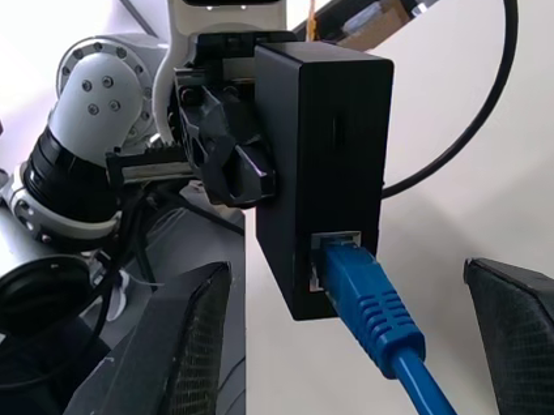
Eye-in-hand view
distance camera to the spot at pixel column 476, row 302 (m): 0.099
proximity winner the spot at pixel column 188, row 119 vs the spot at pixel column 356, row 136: spot at pixel column 356, row 136
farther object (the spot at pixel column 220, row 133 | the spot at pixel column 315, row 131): spot at pixel column 220, row 133
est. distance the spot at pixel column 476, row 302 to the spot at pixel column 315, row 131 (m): 0.051
